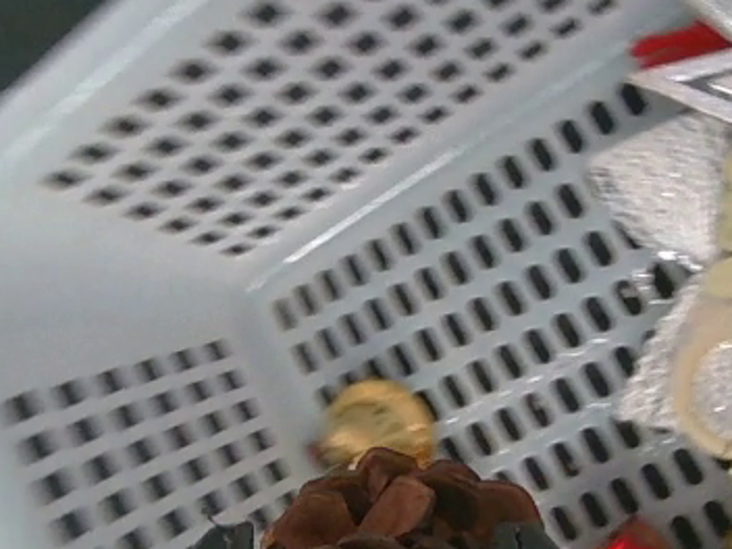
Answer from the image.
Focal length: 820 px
estimated depth of the spot at [568, 319]: 23.4 cm
the spot at [475, 192] camera depth: 24.2 cm
nearest to cam (the spot at [404, 96]|the spot at [373, 537]): the spot at [373, 537]
